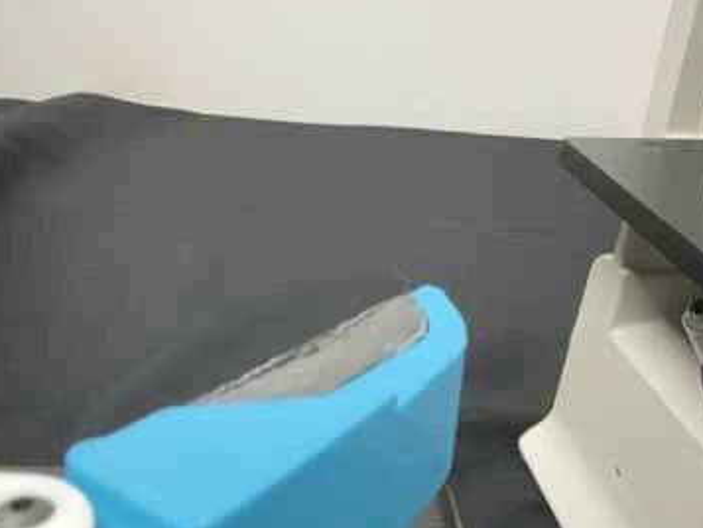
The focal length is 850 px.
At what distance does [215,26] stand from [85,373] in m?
0.568

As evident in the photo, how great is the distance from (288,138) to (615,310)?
60.8 cm

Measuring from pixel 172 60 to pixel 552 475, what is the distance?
728mm

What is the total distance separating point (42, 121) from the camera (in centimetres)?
87.8

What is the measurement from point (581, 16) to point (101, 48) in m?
0.562

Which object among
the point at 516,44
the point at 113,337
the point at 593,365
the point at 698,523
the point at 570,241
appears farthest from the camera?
the point at 516,44

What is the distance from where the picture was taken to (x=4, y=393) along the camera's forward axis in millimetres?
514

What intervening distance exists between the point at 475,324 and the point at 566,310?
0.244 ft

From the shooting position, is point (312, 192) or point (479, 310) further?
point (312, 192)

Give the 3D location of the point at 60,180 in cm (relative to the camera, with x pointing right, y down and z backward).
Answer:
(-27.7, -8.0, -80.7)

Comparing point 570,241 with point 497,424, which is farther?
point 570,241

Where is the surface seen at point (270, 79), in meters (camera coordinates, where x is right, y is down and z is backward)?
(-0.097, -0.221, -1.011)

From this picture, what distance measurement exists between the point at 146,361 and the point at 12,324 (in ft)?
0.340

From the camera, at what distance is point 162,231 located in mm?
724

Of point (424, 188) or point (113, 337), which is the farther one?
point (424, 188)

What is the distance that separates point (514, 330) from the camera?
612 mm

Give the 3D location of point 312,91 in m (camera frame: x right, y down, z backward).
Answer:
(-0.047, -0.207, -1.014)

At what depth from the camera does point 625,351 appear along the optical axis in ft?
1.338

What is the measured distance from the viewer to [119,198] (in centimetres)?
77.9

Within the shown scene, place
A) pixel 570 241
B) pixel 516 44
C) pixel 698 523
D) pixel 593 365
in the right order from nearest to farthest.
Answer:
pixel 698 523 → pixel 593 365 → pixel 570 241 → pixel 516 44

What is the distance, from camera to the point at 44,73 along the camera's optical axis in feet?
3.369

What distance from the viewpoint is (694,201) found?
0.332 metres

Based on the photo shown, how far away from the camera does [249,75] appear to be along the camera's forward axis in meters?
1.010
